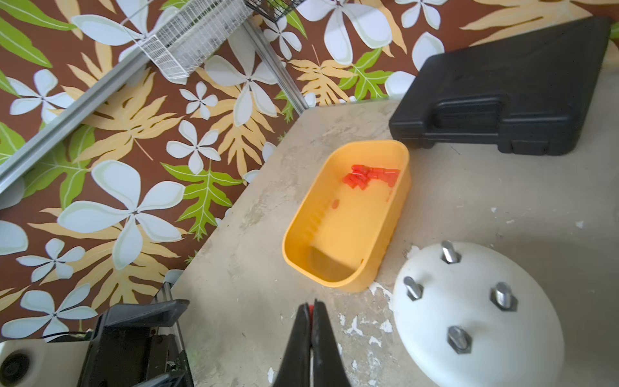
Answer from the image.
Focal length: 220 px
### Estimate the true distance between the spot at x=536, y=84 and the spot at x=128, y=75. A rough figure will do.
Approx. 76 centimetres.

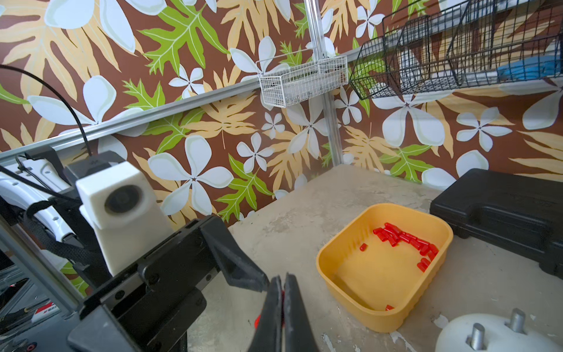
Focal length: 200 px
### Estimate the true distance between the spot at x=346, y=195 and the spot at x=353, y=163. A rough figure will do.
Approx. 26 centimetres.

